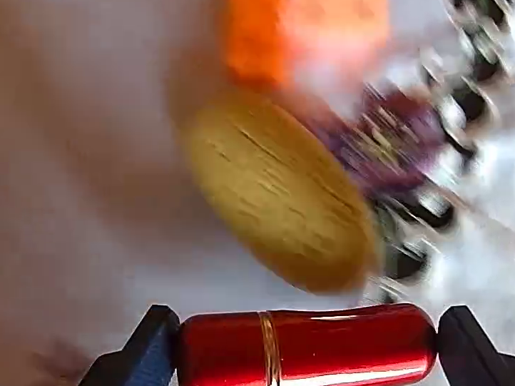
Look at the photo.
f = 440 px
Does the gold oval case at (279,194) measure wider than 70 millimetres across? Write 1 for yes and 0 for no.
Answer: 0
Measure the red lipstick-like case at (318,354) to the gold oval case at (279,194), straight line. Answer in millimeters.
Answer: 56 millimetres
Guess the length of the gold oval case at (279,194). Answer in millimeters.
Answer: 81 millimetres
